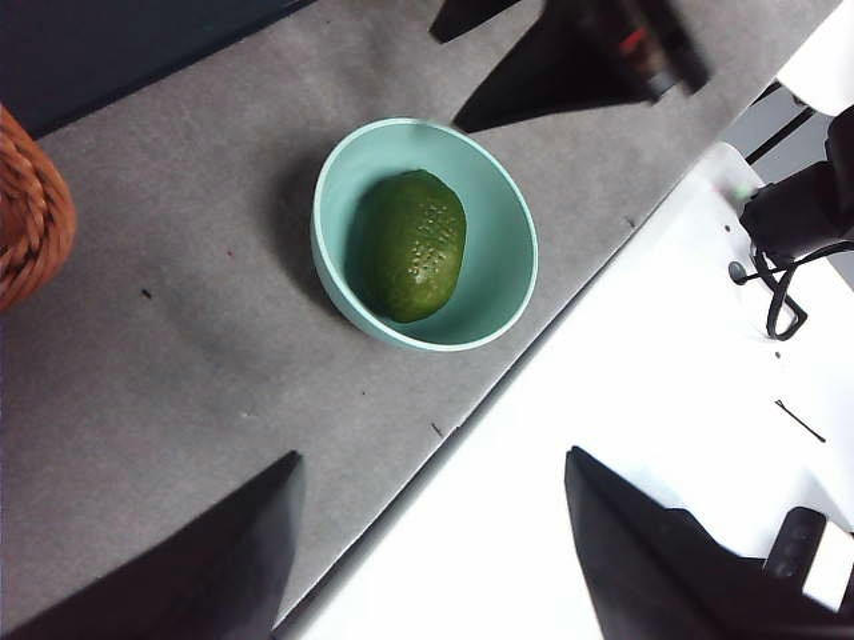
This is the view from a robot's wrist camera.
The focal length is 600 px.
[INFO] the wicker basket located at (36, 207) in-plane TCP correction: 14.1 centimeters to the left and 3.4 centimeters up
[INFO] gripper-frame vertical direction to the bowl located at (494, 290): down
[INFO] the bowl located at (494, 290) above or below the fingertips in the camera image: above
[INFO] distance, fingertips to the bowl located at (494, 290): 20.5 centimeters
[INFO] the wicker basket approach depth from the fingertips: 10.9 centimeters
